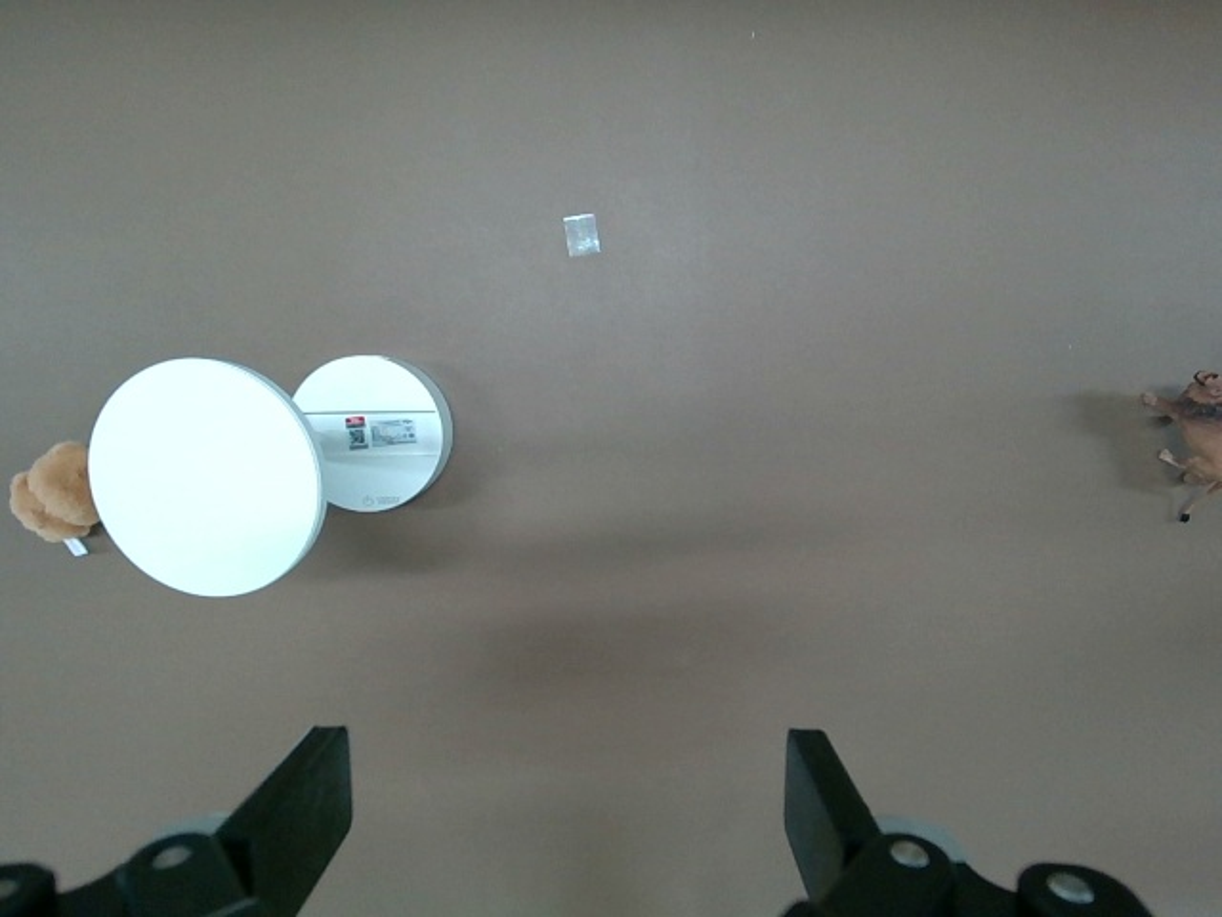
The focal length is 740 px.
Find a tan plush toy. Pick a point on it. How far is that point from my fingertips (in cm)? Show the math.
Where the fingertips would meet: at (570, 746), depth ~ 16.4 cm
Tan plush toy: at (48, 495), depth ~ 54.6 cm
Forward = object depth - fingertip depth = 54.6 - 16.4 = 38.2 cm
Right of the fingertips ~ -41.3 cm
Down from the fingertips ~ -4.1 cm
Straight-line distance = sqrt(forward**2 + right**2 + down**2) = sqrt(38.2**2 + (-41.3)**2 + (-4.1)**2) = 56.4 cm
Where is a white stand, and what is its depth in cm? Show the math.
Pixel: (375, 411)
Edges: (356, 355), (403, 503)
Size in the image = sqrt((403 - 356)**2 + (503 - 355)**2) = 155 px
Actual size ~ 11.4 cm
Distance from the camera = focal length * actual size / size in the image = 740 * 11.4 / 155 = 54.4 cm
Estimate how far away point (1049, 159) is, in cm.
56.2
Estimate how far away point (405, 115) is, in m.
0.553
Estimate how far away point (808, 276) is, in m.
0.572
